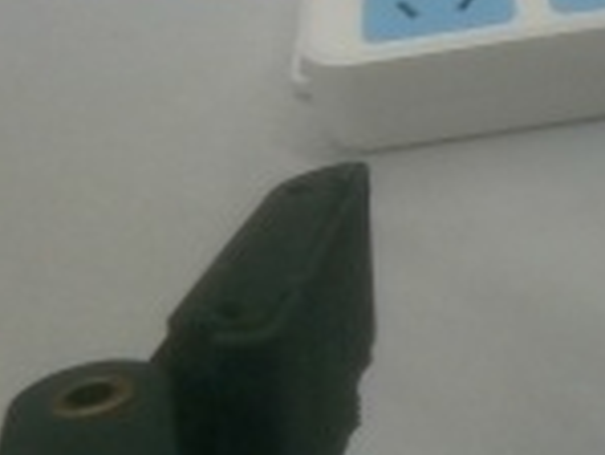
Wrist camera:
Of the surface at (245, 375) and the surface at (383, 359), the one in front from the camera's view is the surface at (245, 375).
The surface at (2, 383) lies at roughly 20 centimetres from the camera.
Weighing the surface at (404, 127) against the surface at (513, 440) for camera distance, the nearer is the surface at (513, 440).
